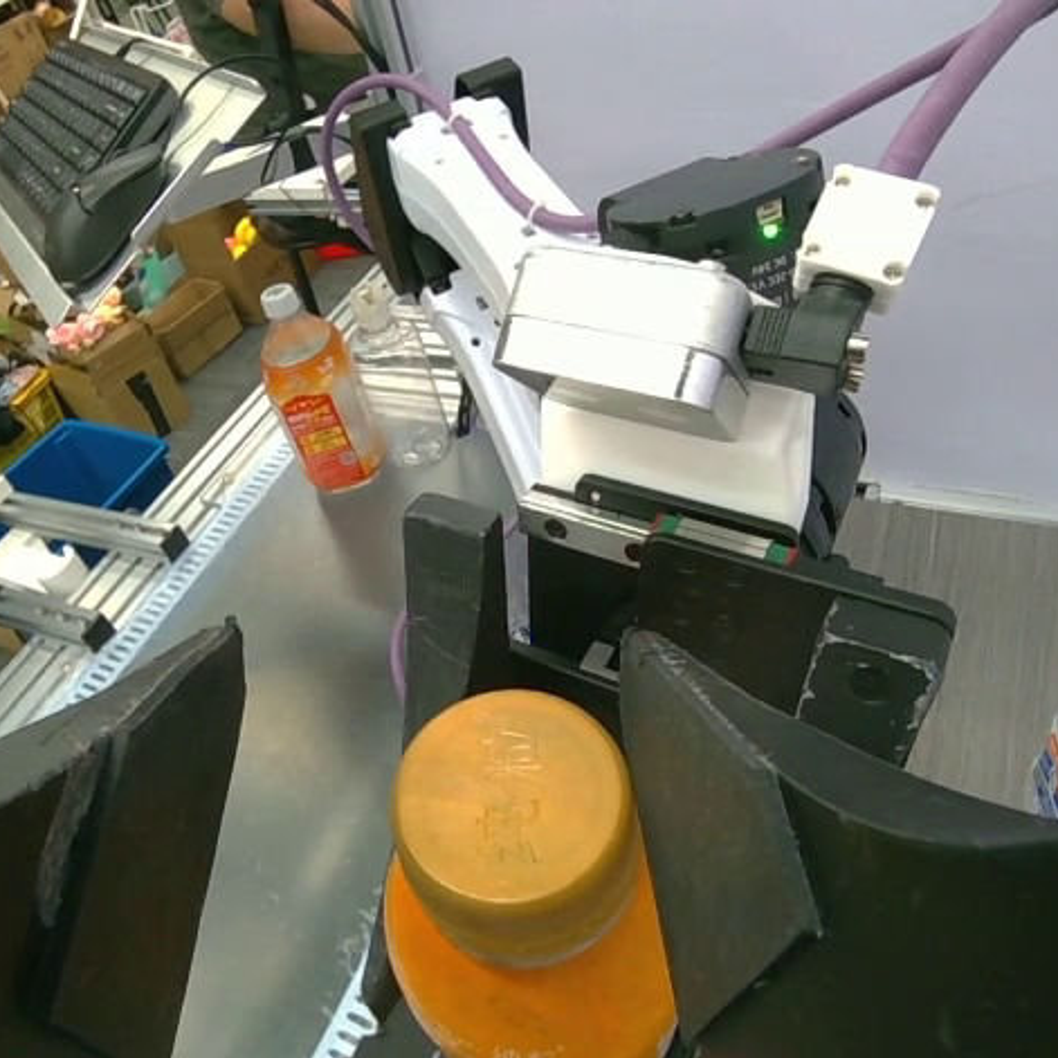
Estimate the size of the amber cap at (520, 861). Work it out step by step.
True size ≈ 4.2 cm
Endpoints: (496, 692), (535, 961)
Size in pixels = √((535 − 496)² + (961 − 692)²) = 272 px
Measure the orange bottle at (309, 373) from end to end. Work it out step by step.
True size ≈ 20.2 cm
Endpoints: (274, 286), (354, 486)
Size in pixels = √((354 − 274)² + (486 − 286)²) = 215 px
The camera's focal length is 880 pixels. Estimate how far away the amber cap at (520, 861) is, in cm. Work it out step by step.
Depth = focal length × true size / size in pixels = 880 × 4.2 / 272 = 13.6 cm
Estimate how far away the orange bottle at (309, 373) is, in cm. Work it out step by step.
Depth = focal length × true size / size in pixels = 880 × 20.2 / 215 = 82.7 cm
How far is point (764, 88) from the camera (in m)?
0.591
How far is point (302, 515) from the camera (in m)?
0.870
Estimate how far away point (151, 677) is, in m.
0.113
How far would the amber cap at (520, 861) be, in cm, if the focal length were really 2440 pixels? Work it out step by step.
Depth = focal length × true size / size in pixels = 2440 × 4.2 / 272 = 37.7 cm
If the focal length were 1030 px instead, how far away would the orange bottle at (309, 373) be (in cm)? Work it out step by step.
Depth = focal length × true size / size in pixels = 1030 × 20.2 / 215 = 96.8 cm
